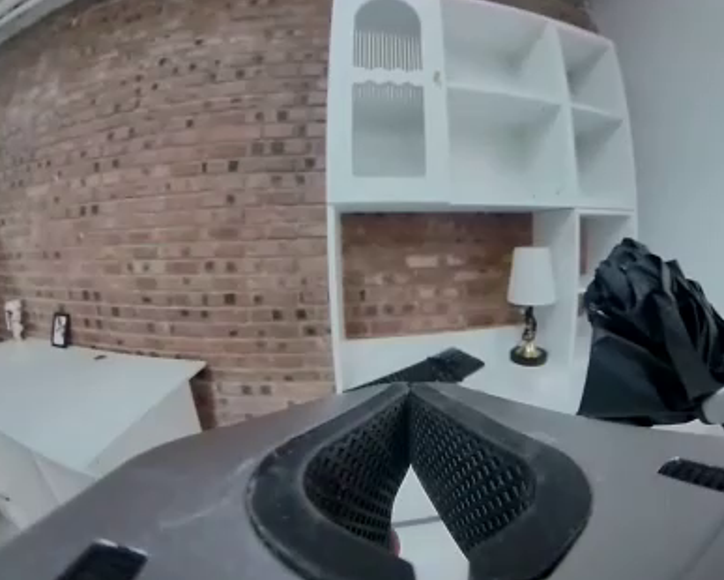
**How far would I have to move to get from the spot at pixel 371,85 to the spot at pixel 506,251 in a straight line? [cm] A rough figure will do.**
76 centimetres

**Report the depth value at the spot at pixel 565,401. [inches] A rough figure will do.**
24 inches

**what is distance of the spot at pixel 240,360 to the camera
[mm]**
1048 millimetres

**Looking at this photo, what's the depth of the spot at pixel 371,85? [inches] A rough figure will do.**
23 inches

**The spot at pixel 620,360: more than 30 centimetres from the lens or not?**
no

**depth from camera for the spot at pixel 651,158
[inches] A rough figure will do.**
29 inches

